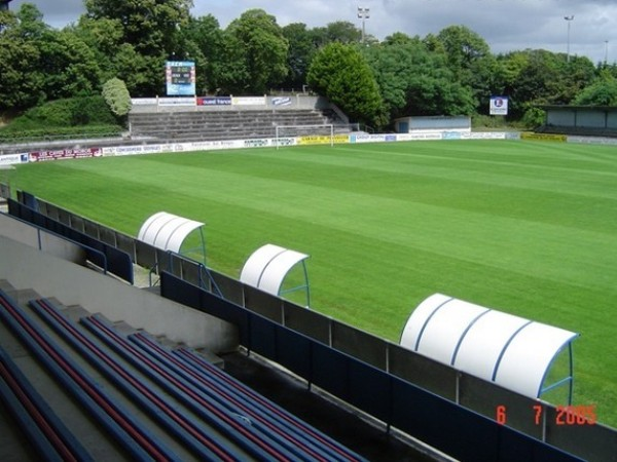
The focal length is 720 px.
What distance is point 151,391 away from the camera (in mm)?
9328

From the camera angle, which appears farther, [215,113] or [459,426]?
[215,113]

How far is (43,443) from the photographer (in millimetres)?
6570

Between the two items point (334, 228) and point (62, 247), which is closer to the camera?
point (62, 247)

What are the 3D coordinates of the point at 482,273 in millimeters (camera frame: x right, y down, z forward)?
(5022, 1230, 20641)

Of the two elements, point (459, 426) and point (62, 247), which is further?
point (62, 247)

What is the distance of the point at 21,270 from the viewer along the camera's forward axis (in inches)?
543

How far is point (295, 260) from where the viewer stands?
16.2 m

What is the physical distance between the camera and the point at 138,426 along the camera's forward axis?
303 inches

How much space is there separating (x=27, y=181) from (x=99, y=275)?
31.2m

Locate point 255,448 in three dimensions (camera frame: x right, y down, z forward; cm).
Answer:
(-60, 246, 812)

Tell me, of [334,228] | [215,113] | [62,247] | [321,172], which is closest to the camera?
[62,247]

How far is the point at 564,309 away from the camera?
687 inches

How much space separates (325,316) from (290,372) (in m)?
1.27

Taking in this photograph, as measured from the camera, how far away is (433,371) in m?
11.4

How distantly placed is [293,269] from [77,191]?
66.1ft

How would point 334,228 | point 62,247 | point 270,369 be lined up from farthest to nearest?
point 334,228 → point 62,247 → point 270,369

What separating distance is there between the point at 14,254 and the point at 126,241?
25.5 ft

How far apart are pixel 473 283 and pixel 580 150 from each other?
45851 mm

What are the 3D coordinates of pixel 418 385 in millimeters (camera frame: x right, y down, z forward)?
(1799, 2542, 11766)

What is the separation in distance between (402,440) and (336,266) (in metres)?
10.7

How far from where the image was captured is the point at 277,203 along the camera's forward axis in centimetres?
3278

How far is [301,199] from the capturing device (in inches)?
1335
